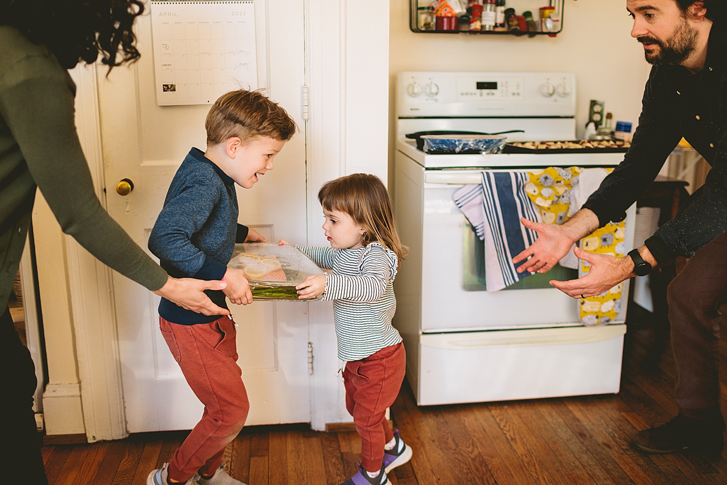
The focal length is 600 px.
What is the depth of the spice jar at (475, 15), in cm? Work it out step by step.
Endpoints: (476, 0), (475, 30)
True size ~ 13.2 cm
Size in the image = sqrt((476 - 475)**2 + (30 - 0)**2) = 30 px
Depth = focal length * true size / size in the image = 600 * 13.2 / 30 = 264.0 cm
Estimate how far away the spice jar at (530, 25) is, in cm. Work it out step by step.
Endpoints: (526, 10), (534, 36)
True size ~ 11.8 cm
Size in the image = sqrt((534 - 526)**2 + (36 - 10)**2) = 27 px
Depth = focal length * true size / size in the image = 600 * 11.8 / 27 = 262.2 cm
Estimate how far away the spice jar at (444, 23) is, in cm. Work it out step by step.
Endpoints: (434, 22), (456, 22)
True size ~ 9.5 cm
Size in the image = 456 - 434 = 22 px
Depth = focal length * true size / size in the image = 600 * 9.5 / 22 = 259.1 cm
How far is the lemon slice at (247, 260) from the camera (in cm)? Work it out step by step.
Endpoints: (231, 260), (262, 260)
True size ~ 7.8 cm
Size in the image = 262 - 231 = 31 px
Depth = focal length * true size / size in the image = 600 * 7.8 / 31 = 151.0 cm
